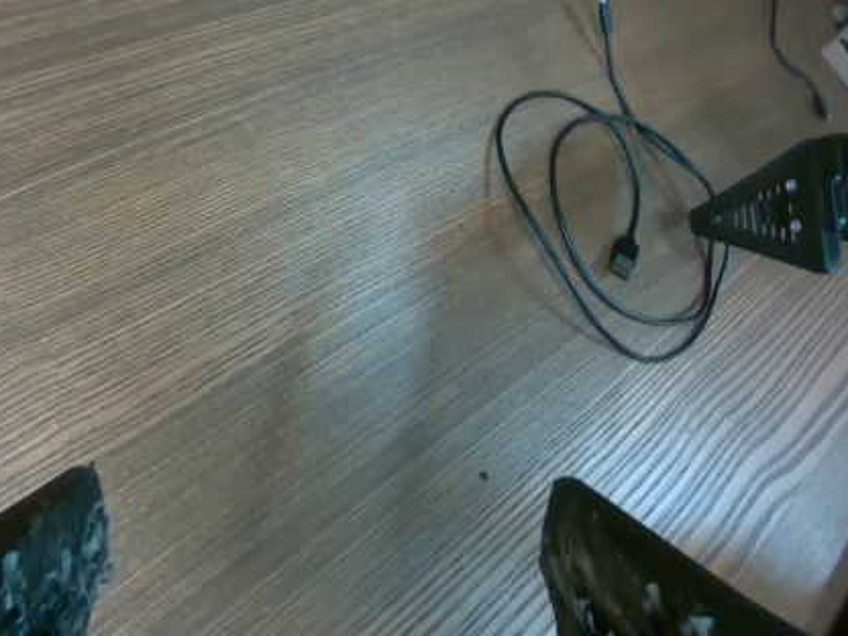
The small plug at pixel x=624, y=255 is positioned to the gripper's right.
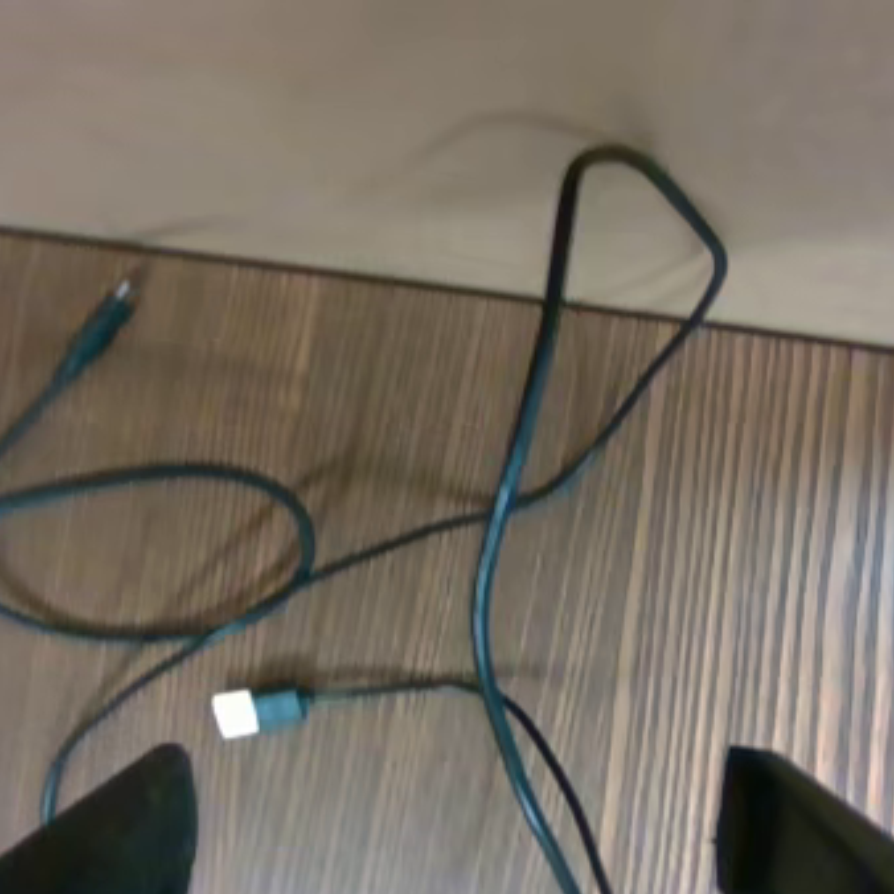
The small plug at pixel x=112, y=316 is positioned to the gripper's left.
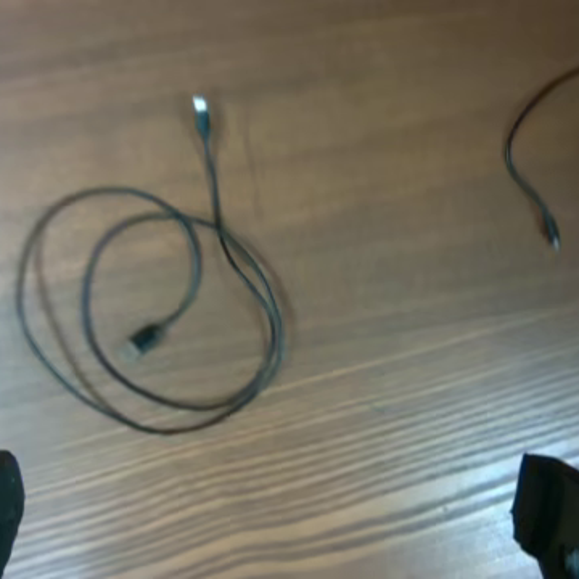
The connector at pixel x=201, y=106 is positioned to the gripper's left.
